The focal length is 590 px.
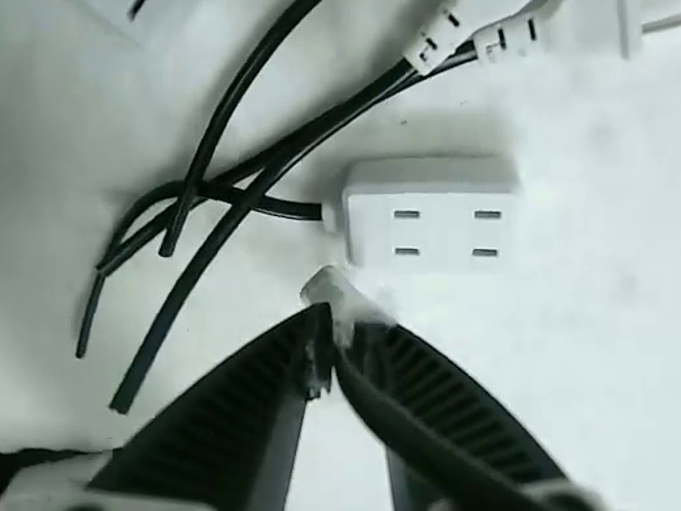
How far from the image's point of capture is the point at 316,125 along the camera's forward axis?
6.52 inches

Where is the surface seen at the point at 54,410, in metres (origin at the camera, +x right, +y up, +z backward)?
(-0.118, -0.064, -0.250)

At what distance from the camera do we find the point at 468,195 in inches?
6.18

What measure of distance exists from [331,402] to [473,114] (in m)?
0.122

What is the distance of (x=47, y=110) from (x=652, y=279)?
192 mm

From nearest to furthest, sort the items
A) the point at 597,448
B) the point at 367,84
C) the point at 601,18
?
the point at 601,18 → the point at 367,84 → the point at 597,448

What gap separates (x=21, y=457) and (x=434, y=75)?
0.242m

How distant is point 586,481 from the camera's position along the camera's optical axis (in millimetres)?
241

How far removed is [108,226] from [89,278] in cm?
2.4

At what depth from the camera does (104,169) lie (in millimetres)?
186

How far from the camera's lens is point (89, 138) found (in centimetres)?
18.0

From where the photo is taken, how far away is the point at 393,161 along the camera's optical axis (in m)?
0.174

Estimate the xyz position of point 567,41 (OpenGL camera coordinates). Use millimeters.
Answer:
(56, 53, -146)

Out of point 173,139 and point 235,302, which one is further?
point 235,302

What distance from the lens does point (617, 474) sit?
23.7 centimetres

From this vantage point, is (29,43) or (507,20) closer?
(507,20)

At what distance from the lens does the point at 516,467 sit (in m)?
0.087

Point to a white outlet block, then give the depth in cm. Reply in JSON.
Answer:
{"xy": [430, 211], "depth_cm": 16.1}
